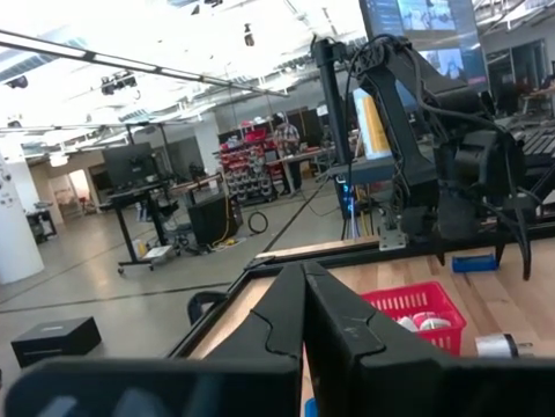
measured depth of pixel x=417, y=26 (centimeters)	109.9
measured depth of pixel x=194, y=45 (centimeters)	495.2
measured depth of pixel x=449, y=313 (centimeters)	40.2
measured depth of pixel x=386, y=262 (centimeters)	71.7
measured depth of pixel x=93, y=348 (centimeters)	263.7
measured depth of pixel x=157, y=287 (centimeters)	352.8
